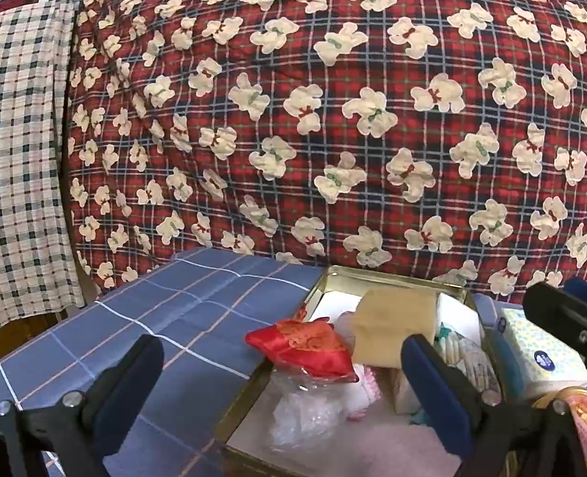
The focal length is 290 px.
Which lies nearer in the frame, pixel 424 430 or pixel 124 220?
pixel 424 430

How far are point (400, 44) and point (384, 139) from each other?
0.147 m

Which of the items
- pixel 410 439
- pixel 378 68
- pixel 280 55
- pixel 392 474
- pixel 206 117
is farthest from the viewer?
pixel 206 117

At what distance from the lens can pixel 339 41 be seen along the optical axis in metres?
0.344

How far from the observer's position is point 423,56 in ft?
1.019

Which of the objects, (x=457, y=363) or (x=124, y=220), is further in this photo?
(x=124, y=220)

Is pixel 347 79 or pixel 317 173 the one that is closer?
pixel 347 79

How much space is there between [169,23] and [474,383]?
70.9cm

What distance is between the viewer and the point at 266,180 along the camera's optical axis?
0.456 meters

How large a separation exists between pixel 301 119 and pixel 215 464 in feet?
1.390

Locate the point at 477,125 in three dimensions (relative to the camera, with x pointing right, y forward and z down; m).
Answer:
(0.254, 0.316, -0.158)

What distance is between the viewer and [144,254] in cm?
65.5

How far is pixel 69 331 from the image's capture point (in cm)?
26.8

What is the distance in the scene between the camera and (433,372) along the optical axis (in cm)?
8.0

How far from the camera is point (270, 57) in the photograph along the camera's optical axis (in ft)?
1.256

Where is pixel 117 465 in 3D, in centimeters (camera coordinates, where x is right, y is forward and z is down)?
(-13.0, 13.4, 16.9)

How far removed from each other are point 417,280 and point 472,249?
0.123 m

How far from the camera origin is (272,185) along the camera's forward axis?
45.5cm

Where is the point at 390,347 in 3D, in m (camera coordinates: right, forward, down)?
(0.075, 0.200, 0.082)

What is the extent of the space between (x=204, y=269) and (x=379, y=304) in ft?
1.096

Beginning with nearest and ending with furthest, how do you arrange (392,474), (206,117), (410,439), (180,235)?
(392,474), (410,439), (206,117), (180,235)

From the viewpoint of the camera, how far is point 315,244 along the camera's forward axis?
476 millimetres

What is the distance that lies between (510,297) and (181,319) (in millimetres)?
518
